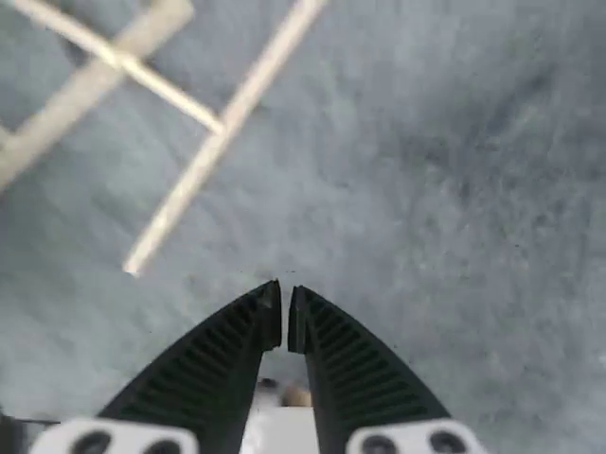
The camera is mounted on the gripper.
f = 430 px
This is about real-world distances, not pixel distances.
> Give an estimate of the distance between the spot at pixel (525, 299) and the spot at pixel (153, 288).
181 mm.
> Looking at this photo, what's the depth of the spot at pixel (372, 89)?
186 mm.
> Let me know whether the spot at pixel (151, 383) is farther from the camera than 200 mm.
No.
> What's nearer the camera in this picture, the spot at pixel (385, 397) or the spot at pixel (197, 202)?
The spot at pixel (385, 397).
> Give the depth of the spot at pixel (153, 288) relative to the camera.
211 mm.
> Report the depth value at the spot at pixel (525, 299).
208 mm.
